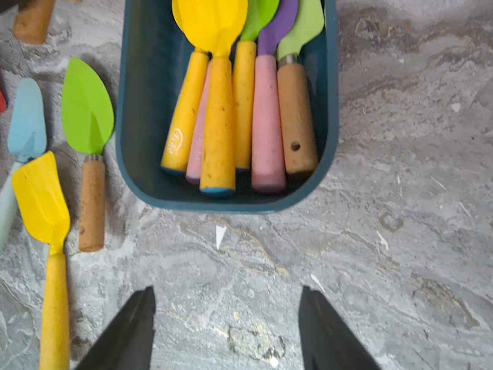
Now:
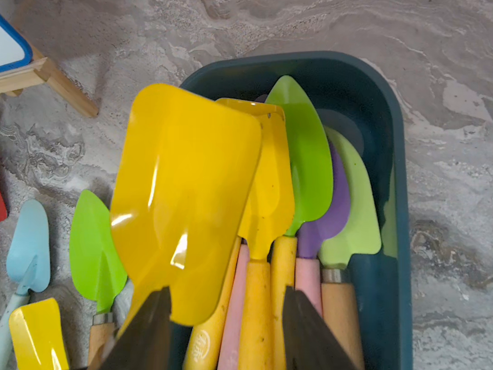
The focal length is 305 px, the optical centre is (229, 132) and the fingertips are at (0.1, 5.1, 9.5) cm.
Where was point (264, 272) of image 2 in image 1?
[225, 65]
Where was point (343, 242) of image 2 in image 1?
[295, 36]
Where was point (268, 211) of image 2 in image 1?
[229, 22]
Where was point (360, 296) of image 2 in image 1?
[312, 78]
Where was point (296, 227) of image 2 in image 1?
[254, 32]
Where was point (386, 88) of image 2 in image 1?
out of view
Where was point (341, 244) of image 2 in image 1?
[293, 39]
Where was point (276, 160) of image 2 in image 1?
out of view
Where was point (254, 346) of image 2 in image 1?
[216, 114]
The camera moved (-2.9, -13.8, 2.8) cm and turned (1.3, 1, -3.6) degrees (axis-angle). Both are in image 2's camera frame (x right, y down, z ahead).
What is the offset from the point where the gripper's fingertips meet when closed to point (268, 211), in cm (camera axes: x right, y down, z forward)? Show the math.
Same point in image 1: (229, 22)
Lens distortion: small
Without the rotation = (229, 22) rotated by (-1.3, -1, 3.6) degrees = (230, 30)
Disparity in y = 30 - 211 = -181 px
Pixels from centre = 30 - 132 = -102 px
Depth = (focal length * move down - pixels from centre * move ahead) / disparity = (305 * (-13.8) - (-102) * 2.8) / (-181) = (-4209 - (-285.6)) / (-181) = -3923.4 / (-181) = 21.7 cm
Right of the camera: about 2.8 cm
Down from the camera: about 5.2 cm
From the fingertips = (right, down, depth) - fingertips = (2.8, 5.2, 21.7) - (0.1, 5.1, 9.5) = (2.7, 0.1, 12.2) cm
Would the fingertips close on that exact spot? no
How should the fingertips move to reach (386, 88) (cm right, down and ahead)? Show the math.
Same point in image 1: out of view, so can't triangulate
Depth: about 18.2 cm
Right of the camera: about 9.4 cm
Down from the camera: about -2.4 cm
From the fingertips = (right, down, depth) - fingertips = (9.4, -2.4, 18.2) - (0.1, 5.1, 9.5) = (9.3, -7.5, 8.7) cm
Would the fingertips close on that exact spot? no
